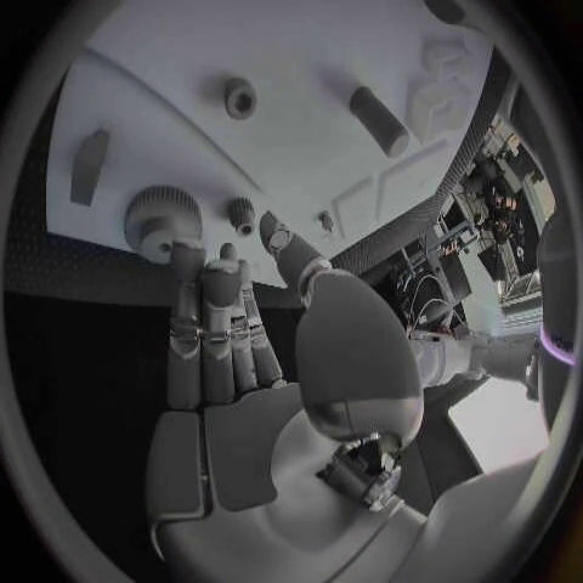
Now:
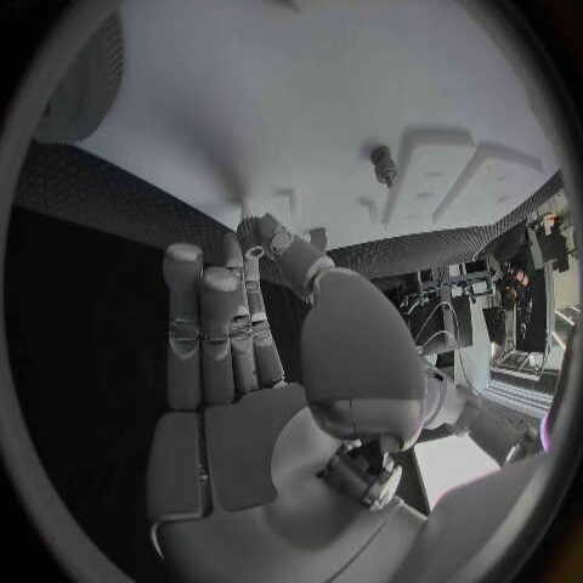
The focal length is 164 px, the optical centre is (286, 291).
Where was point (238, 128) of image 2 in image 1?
[252, 234]
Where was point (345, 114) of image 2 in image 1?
[299, 211]
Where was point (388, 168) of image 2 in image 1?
[327, 222]
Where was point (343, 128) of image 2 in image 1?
[300, 215]
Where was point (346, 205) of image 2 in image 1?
[315, 242]
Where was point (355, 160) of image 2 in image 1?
[311, 223]
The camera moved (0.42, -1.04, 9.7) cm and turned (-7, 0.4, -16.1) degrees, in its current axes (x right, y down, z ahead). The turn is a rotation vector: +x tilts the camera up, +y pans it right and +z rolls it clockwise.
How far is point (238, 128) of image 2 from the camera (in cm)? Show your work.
Same point in image 1: (252, 234)
Lens distortion: too large to triangulate
Depth ≈ 6.7 cm
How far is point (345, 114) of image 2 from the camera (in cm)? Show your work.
Same point in image 1: (299, 211)
Lens distortion: too large to triangulate
Depth ≈ 6.2 cm
